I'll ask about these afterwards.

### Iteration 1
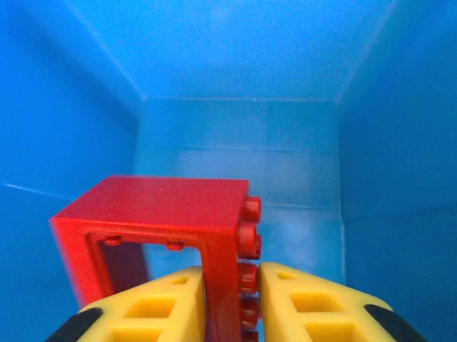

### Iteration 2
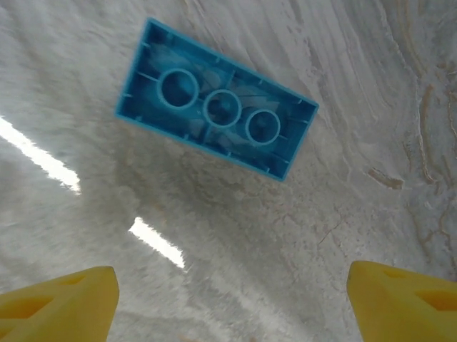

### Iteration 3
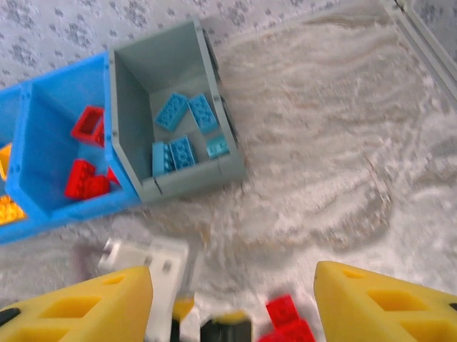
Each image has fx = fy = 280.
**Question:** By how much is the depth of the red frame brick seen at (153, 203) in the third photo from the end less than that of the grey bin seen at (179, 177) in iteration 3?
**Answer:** 30.5cm.

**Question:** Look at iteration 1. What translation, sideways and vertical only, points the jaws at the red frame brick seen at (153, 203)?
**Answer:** Left 2.3cm, up 3.0cm.

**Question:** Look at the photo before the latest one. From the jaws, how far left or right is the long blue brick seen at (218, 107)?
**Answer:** Left 0.5cm.

